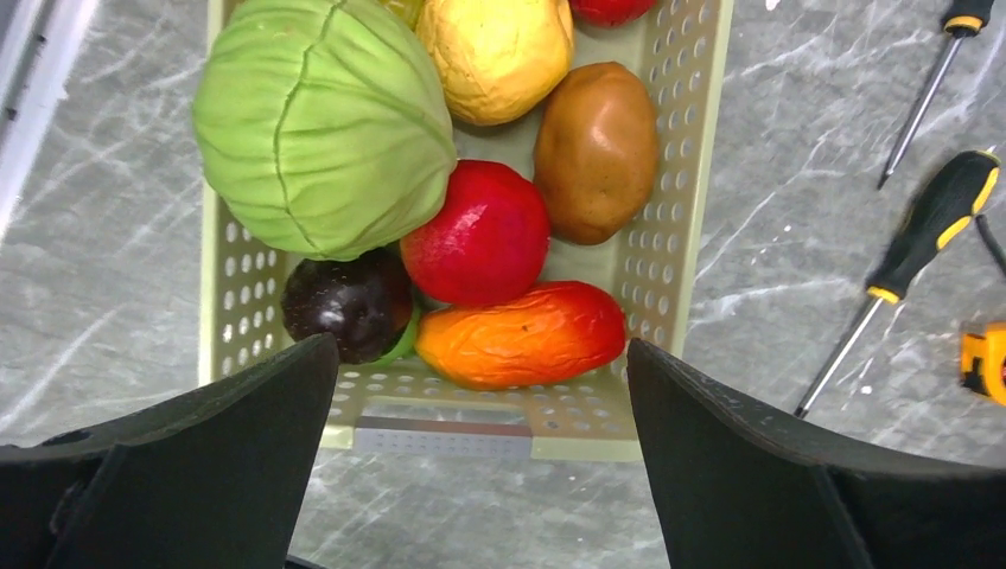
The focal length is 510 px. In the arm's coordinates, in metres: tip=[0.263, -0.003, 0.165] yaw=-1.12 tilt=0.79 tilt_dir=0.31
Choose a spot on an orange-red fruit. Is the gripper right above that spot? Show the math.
Orange-red fruit: pixel (533, 340)
Going straight down, the gripper lands at: (460, 301)
Error right in the image ≈ 0.037 m
Error up in the image ≈ -0.020 m
Image right, in the arm's axes = (cos(yaw), sin(yaw)) = (cos(-1.12), sin(-1.12)) = (0.436, -0.900)
Image up, in the arm's axes = (-sin(yaw), cos(yaw)) = (0.900, 0.436)
Move = error right × image right + error up × image up = 0.037 × (0.436, -0.900) + (-0.020) × (0.900, 0.436) = (-0.002, -0.042) m
Target = tip + move = (0.263, -0.003) + (-0.002, -0.042) = (0.261, -0.045) m
Distance to move = √((-0.002)² + (-0.042)²) = 0.042 m
Lined up (within 0.02 m)? 0.042 ≥ 0.02, so no
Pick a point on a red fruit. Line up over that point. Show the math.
Red fruit: pixel (472, 254)
Going straight down, the gripper lands at: (460, 301)
Error right in the image ≈ 0.005 m
Error up in the image ≈ 0.023 m
Image right, in the arm's axes = (cos(yaw), sin(yaw)) = (cos(-1.12), sin(-1.12)) = (0.436, -0.900)
Image up, in the arm's axes = (-sin(yaw), cos(yaw)) = (0.900, 0.436)
Move = error right × image right + error up × image up = 0.005 × (0.436, -0.900) + 0.023 × (0.900, 0.436) = (0.023, 0.006) m
Target = tip + move = (0.263, -0.003) + (0.023, 0.006) = (0.286, 0.003) m
Distance to move = √(0.023² + 0.006²) = 0.024 m
Already lined up (within 0.02 m)? 0.024 ≥ 0.02, so no
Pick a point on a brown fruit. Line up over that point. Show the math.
Brown fruit: pixel (596, 147)
Going straight down, the gripper lands at: (460, 301)
Error right in the image ≈ 0.063 m
Error up in the image ≈ 0.074 m
Image right, in the arm's axes = (cos(yaw), sin(yaw)) = (cos(-1.12), sin(-1.12)) = (0.436, -0.900)
Image up, in the arm's axes = (-sin(yaw), cos(yaw)) = (0.900, 0.436)
Move = error right × image right + error up × image up = 0.063 × (0.436, -0.900) + 0.074 × (0.900, 0.436) = (0.094, -0.024) m
Target = tip + move = (0.263, -0.003) + (0.094, -0.024) = (0.357, -0.027) m
Distance to move = √(0.094² + (-0.024)²) = 0.097 m
Already lined up (within 0.02 m)? 0.097 ≥ 0.02, so no
